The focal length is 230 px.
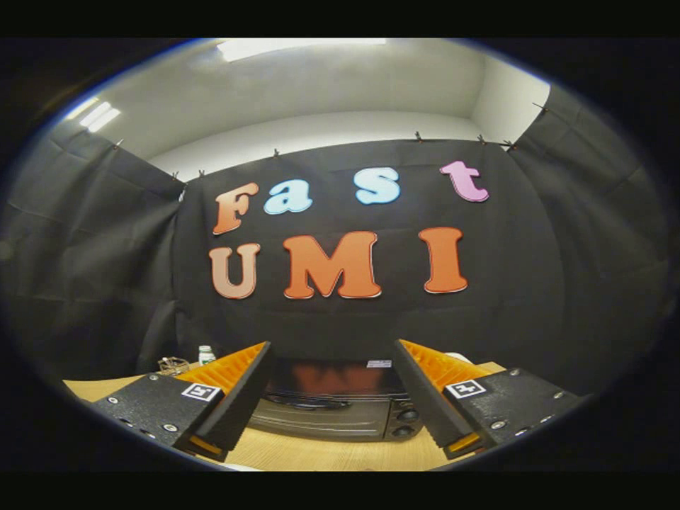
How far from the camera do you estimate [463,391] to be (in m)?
0.069

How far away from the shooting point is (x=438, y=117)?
1.863m

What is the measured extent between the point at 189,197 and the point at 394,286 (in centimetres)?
127.8

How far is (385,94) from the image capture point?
1740 millimetres

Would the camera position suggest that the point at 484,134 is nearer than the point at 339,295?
No

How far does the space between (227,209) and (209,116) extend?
67.63 inches

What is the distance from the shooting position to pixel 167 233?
1061mm

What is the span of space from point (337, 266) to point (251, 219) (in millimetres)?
503

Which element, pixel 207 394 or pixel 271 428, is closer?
pixel 207 394

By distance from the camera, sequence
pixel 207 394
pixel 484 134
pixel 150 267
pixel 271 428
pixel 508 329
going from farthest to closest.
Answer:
pixel 484 134 → pixel 150 267 → pixel 508 329 → pixel 271 428 → pixel 207 394

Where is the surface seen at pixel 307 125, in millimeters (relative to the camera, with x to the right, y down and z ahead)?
(-311, -1467, 1920)

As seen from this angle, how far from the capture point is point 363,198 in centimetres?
97.3

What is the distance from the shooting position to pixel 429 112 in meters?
1.946

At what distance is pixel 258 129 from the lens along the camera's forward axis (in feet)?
6.449

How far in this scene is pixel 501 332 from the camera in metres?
0.736

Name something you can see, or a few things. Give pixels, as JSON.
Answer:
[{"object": "handle bar", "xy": [300, 401]}, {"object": "table", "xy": [329, 454]}]

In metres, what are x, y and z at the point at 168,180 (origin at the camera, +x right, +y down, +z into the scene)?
(-1.068, -0.550, 1.086)

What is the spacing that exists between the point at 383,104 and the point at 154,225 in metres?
2.364
